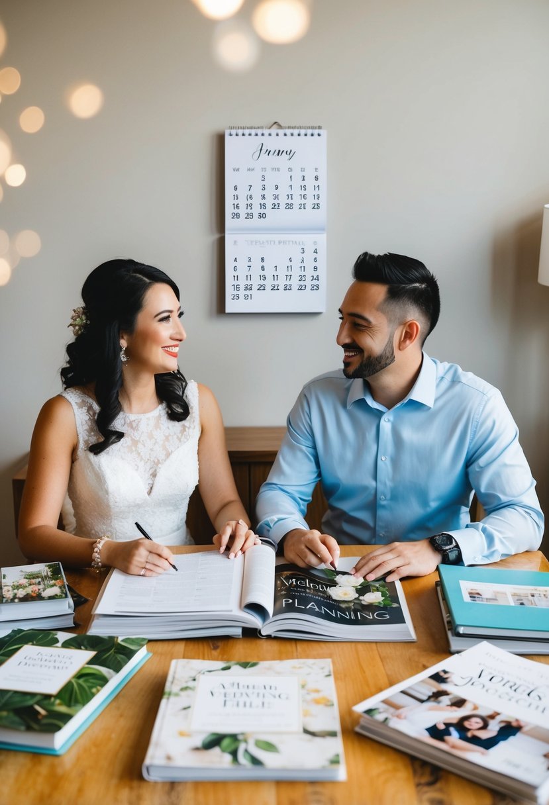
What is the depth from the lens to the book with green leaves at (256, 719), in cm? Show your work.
Edge pixels: (153, 724), (340, 726)
True size parallel to the image plane ~ 24.1 cm
Size in the image = sqrt((340 - 153)**2 + (726 - 724)**2) = 187 px
Focal length ~ 720 px
Distance = focal length * true size / size in the image = 720 * 24.1 / 187 = 92.8 cm
